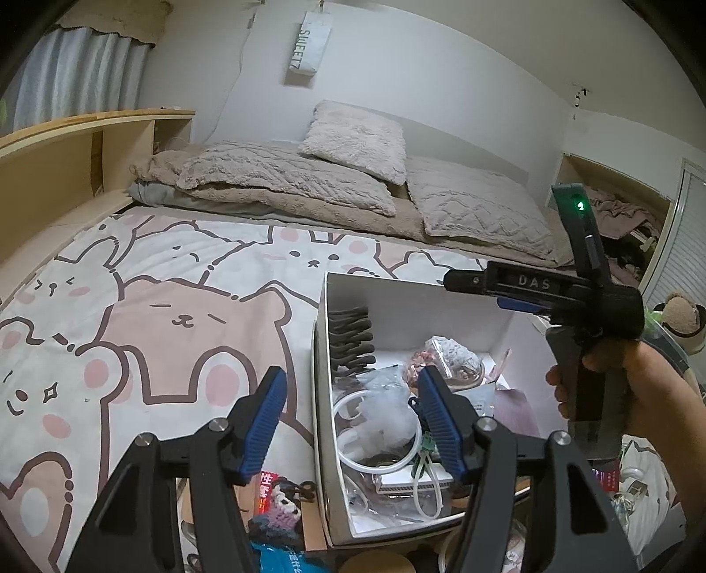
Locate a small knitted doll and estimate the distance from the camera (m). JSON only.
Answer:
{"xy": [283, 507], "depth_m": 0.153}

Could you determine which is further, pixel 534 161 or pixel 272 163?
pixel 534 161

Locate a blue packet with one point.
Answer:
(287, 560)

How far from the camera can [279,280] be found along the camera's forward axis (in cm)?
48.7

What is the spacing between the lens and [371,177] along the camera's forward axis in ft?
2.88

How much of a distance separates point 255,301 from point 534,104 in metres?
1.65

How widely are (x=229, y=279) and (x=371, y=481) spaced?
16.03 inches

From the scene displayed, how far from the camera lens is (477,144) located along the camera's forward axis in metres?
1.07

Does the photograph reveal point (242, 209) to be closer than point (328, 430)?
No

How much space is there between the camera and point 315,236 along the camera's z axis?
66.1 centimetres

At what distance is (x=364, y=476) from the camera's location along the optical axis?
188 mm

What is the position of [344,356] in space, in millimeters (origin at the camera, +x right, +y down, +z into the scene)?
(-6, 63, 311)

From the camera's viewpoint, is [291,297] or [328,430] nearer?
[328,430]

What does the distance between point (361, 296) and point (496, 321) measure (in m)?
0.23

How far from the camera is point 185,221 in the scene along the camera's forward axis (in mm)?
579

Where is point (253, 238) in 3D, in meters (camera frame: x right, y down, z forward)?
(-0.227, -0.148, 0.594)

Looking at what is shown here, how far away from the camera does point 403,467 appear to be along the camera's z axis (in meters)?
0.18

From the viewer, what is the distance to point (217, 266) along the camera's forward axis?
478mm

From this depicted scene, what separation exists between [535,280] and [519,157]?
1.48m
